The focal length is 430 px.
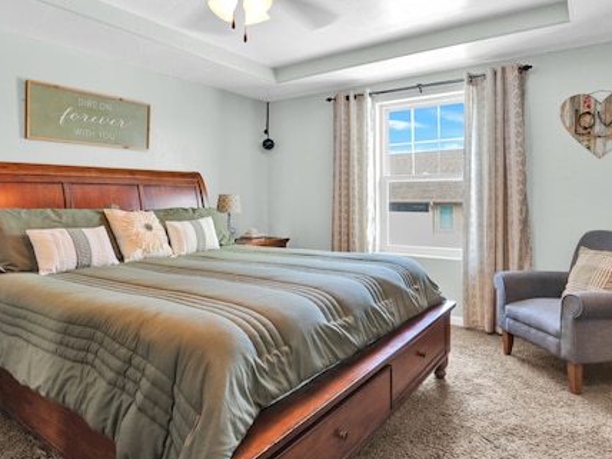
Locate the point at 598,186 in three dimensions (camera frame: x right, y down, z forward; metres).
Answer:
(2.24, -0.34, 3.45)

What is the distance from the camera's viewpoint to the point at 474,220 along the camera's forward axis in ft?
12.6

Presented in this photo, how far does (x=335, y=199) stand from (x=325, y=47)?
1527 mm

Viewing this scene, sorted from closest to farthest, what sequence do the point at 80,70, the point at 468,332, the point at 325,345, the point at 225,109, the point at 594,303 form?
the point at 325,345 < the point at 594,303 < the point at 80,70 < the point at 468,332 < the point at 225,109

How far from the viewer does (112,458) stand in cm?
152

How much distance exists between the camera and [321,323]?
1.73 m

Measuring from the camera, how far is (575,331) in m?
2.60

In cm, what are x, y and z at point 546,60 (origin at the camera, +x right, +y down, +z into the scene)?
(195, -138, 356)

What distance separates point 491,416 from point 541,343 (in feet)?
2.31

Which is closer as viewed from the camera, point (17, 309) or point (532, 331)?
point (17, 309)

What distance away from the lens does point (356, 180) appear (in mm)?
4451

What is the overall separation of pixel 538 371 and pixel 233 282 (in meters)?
2.19

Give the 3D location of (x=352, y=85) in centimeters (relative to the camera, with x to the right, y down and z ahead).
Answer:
(47, -149, 441)

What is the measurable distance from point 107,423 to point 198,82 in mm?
3506

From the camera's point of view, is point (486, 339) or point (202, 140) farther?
point (202, 140)

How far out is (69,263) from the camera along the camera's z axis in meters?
2.47

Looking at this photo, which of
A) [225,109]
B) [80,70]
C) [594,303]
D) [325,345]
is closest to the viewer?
[325,345]

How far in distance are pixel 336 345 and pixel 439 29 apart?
271cm

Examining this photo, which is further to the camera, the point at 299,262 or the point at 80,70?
the point at 80,70

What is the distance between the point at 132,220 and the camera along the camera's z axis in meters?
2.97

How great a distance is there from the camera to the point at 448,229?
433cm

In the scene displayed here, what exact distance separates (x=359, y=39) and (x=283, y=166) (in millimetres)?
1887

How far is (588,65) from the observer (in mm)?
3416
